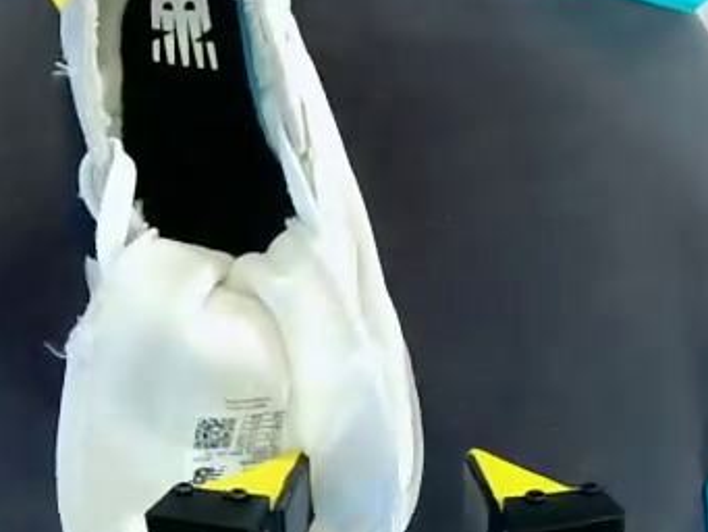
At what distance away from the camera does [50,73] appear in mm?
184

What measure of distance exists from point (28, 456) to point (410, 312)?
0.194 m

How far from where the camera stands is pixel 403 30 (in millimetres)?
231

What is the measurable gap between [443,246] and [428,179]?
3.4 cm

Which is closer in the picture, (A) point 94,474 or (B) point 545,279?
(A) point 94,474

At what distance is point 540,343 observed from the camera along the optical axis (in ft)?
0.671

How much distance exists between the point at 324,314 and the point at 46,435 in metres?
0.149

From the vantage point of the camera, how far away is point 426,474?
7.04 inches

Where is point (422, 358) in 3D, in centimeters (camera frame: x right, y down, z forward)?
(3.0, 4.1, 19.0)

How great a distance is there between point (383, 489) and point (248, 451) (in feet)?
0.129

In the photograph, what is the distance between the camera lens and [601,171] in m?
0.239

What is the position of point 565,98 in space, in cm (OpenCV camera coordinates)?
(13.5, -11.1, 24.6)

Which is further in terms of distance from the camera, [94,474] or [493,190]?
[493,190]

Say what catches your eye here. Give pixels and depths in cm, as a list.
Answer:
- tongue [223, 383]: 11.1 cm
- black insole [194, 71]: 15.9 cm

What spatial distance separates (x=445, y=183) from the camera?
0.699 feet

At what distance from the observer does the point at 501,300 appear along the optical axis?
205 millimetres

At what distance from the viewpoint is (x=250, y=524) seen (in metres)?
0.072

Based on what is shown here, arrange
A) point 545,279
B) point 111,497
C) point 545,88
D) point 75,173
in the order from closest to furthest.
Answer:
1. point 111,497
2. point 75,173
3. point 545,279
4. point 545,88
